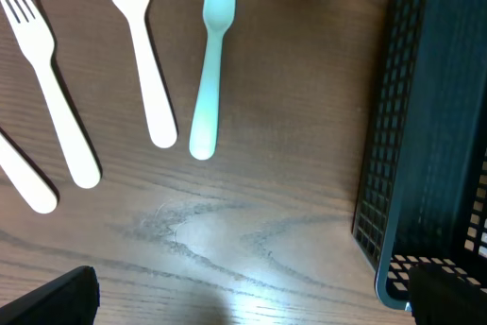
1. Say whether I should move up or down, in my camera's view, to point at the fork seen at [26, 20].
Up
2. My fingers vs the white spoon seen at [32, 188]: how far apart, left to right? A rough figure will do.
196 mm to the left
3. Is the fingertip distance to the black basket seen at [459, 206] shorter than 200 mm?
Nope
